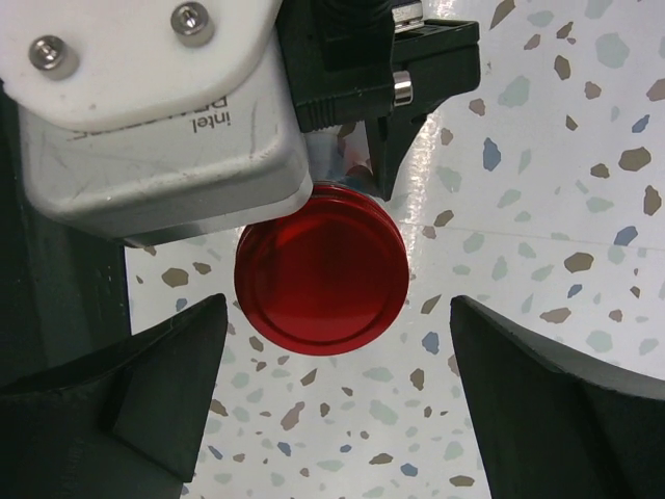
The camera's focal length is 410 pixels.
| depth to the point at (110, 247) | 27.4 centimetres |
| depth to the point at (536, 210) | 26.0 centimetres |
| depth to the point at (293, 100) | 6.1 centimetres |
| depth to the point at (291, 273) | 14.3 centimetres |
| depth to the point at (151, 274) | 28.2 centimetres |
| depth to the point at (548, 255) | 27.0 centimetres |
